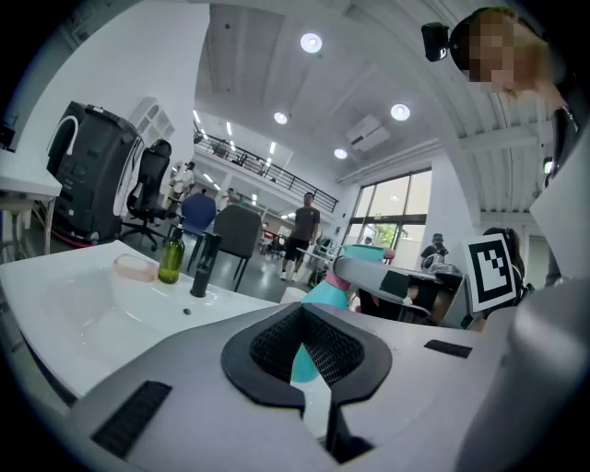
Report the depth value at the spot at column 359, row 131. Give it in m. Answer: 3.81 meters
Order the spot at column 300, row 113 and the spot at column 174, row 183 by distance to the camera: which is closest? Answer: The spot at column 174, row 183
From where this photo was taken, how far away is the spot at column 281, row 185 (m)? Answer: 6.03 meters
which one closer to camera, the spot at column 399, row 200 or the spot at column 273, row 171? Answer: The spot at column 399, row 200
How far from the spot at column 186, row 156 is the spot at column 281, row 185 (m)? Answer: 3.88 meters
